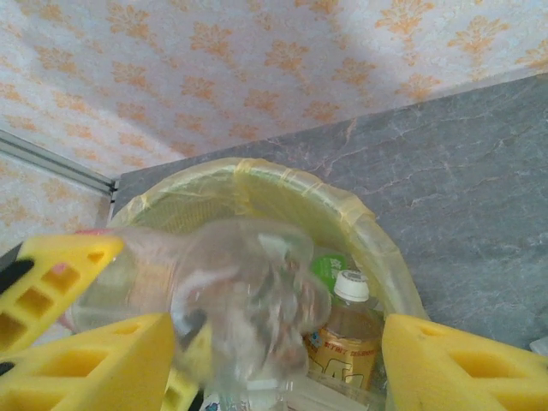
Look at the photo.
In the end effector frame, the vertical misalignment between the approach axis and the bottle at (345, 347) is 153 mm down.
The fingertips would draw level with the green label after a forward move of 198 mm.
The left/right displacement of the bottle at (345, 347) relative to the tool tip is 55 mm to the right.
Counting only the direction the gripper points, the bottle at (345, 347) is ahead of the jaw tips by 125 mm.
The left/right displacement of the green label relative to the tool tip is 48 mm to the right.
